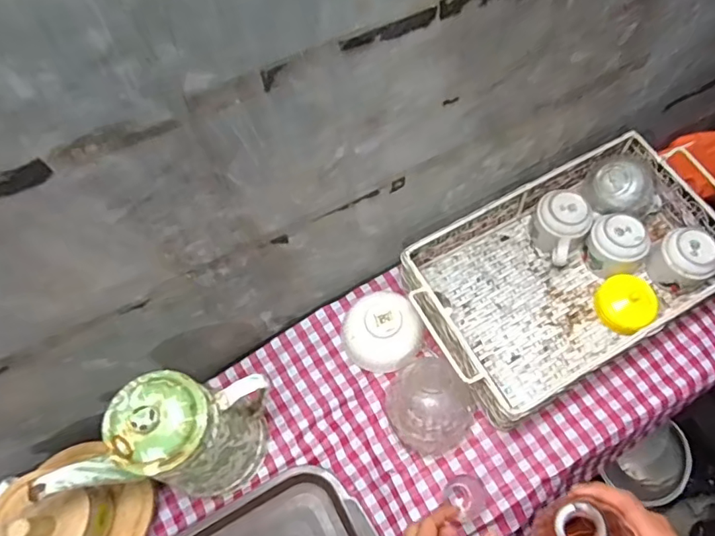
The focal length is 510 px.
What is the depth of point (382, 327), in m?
0.635
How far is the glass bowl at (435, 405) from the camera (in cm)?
62.2
